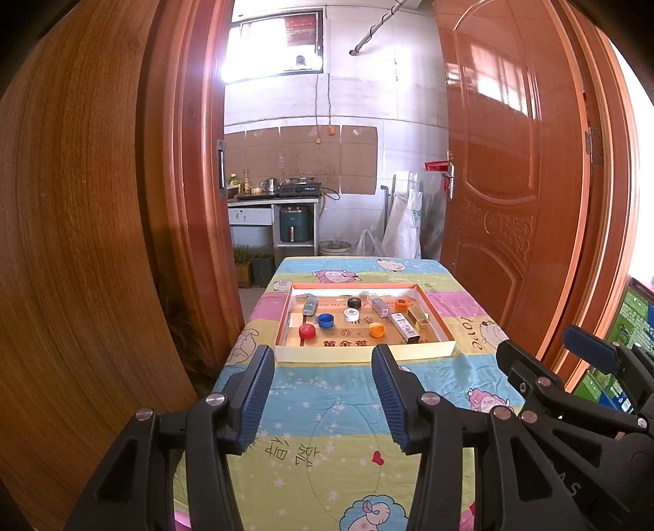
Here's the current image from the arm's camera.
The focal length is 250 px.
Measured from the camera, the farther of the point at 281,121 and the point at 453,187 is the point at 281,121.
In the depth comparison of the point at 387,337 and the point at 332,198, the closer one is the point at 387,337.
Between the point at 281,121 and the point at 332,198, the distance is nine hundred eleven millimetres.
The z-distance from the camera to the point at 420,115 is one thousand eight hundred sixty-three millimetres.
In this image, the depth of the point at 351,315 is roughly four hundred eighty millimetres.
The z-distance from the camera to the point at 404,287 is five hundred seventy-four millimetres.
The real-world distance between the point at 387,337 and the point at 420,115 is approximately two thousand three hundred sixty-four millimetres.
